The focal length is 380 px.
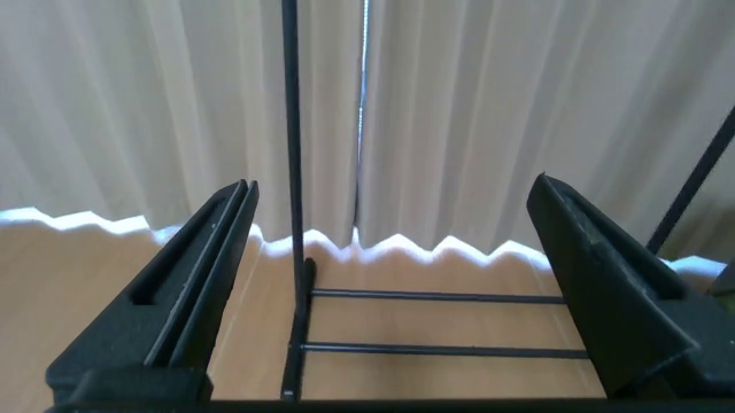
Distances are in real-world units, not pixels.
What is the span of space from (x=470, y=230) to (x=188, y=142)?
83.6cm

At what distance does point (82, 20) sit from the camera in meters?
0.841

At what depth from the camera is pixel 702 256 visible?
3.709ft

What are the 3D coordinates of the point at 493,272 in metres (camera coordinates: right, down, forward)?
(0.380, 0.196, 1.099)

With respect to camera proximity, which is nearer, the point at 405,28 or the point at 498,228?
the point at 405,28

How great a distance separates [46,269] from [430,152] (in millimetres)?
1128

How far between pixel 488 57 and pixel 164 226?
3.420 feet

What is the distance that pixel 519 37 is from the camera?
0.806 m

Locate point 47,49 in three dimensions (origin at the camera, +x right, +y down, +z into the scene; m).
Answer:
(-0.759, -0.375, 0.888)

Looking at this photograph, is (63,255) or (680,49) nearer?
(680,49)

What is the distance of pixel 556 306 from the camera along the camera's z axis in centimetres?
100.9

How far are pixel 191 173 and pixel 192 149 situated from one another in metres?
0.084

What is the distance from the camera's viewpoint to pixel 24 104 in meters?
0.974

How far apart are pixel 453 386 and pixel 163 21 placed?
3.458 feet

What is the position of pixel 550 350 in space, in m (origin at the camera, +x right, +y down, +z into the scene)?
(0.455, 0.353, 0.903)

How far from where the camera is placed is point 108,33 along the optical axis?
856 mm

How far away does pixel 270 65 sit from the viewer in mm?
839

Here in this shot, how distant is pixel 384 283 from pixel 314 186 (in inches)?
13.39

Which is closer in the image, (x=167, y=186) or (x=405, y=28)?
(x=405, y=28)

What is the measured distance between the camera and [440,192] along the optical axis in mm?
1007

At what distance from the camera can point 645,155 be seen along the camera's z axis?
3.036 ft
